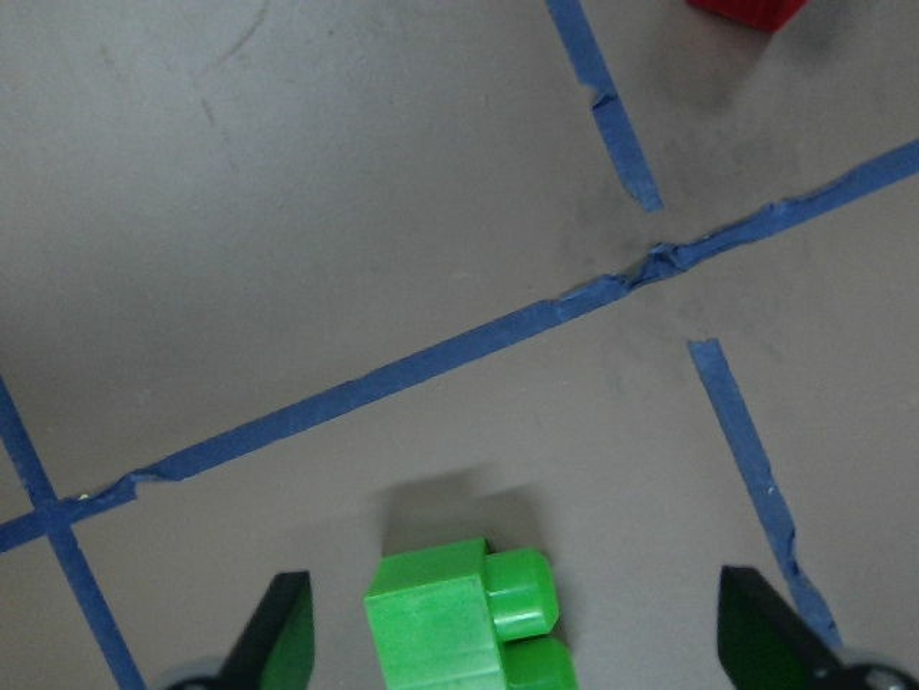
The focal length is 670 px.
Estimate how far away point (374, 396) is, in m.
0.235
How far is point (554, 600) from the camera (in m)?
0.212
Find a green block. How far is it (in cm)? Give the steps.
Position in the image: (461, 614)
Edges: (368, 614), (557, 614)
Apparent size = 557 - 368 = 189 px
Actual size ≈ 5.9 cm
Depth = focal length × actual size / apparent size = 670 × 5.9 / 189 = 20.9 cm
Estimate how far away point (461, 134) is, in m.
0.225
